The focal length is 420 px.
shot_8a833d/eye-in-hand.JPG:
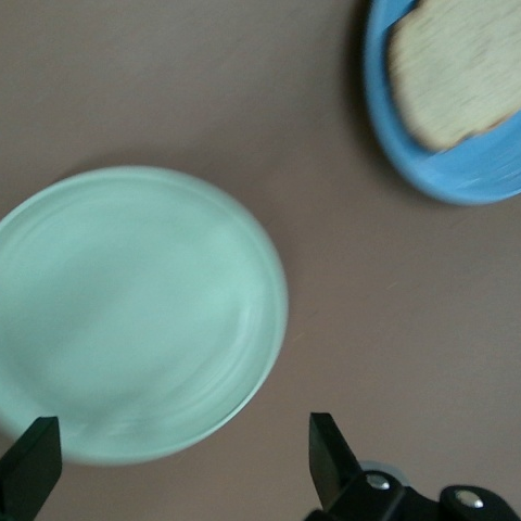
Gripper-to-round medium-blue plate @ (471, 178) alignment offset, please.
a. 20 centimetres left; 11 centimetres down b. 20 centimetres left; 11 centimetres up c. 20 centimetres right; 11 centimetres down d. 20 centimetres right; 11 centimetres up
d. 20 centimetres right; 11 centimetres up
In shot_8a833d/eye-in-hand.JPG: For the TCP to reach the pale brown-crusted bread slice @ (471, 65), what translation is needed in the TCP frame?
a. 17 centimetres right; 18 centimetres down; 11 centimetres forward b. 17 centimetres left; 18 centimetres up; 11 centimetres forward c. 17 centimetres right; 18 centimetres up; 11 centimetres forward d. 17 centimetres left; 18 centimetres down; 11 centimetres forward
c. 17 centimetres right; 18 centimetres up; 11 centimetres forward
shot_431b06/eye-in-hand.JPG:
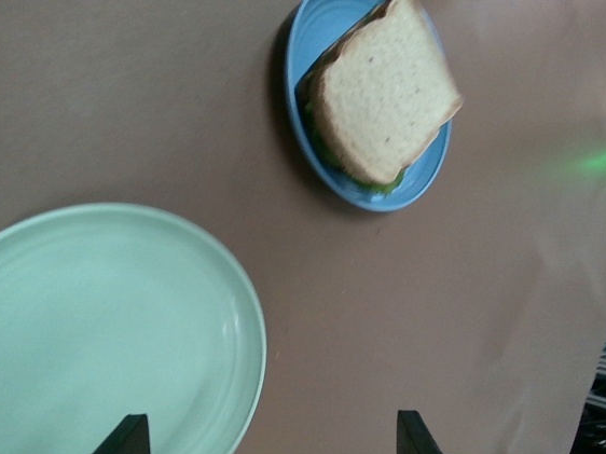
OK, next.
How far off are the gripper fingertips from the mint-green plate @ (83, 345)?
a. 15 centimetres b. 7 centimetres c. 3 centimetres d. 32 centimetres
a. 15 centimetres
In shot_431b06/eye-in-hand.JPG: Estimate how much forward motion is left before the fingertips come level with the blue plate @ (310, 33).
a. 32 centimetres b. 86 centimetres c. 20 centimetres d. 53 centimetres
c. 20 centimetres
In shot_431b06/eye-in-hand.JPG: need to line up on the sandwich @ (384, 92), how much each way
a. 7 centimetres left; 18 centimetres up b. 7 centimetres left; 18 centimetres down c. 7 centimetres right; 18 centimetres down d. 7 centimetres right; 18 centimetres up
d. 7 centimetres right; 18 centimetres up
